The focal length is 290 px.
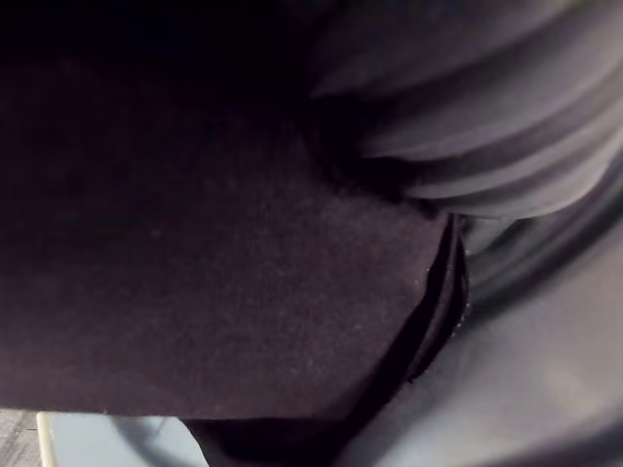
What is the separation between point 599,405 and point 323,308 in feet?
0.425

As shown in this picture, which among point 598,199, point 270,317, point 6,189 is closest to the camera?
point 6,189

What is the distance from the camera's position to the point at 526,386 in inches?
3.81

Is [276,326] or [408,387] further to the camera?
[408,387]

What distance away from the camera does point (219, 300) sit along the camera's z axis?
0.177ft

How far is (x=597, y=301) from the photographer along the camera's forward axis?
0.301ft

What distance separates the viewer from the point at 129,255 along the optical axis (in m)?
0.046

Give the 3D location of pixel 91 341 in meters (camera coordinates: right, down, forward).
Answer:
(-0.036, 0.016, 0.047)

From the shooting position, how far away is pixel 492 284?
10.0 centimetres

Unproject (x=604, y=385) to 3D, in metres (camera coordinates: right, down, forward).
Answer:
(0.108, 0.054, 0.110)

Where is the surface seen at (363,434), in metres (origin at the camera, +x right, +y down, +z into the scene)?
(0.012, 0.051, 0.078)

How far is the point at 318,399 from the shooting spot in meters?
0.072

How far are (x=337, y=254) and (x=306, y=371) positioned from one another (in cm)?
2.8

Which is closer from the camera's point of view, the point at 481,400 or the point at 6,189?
the point at 6,189

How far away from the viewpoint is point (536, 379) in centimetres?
9.6

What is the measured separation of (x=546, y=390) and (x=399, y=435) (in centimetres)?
5.0

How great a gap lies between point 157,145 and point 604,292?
12.7cm

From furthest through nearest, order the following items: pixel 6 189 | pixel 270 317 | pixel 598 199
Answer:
pixel 598 199, pixel 270 317, pixel 6 189

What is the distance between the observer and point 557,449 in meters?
0.094

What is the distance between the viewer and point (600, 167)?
0.206ft

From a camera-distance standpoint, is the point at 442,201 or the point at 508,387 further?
the point at 508,387

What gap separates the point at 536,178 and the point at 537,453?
0.305 ft

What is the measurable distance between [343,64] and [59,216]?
4.6cm
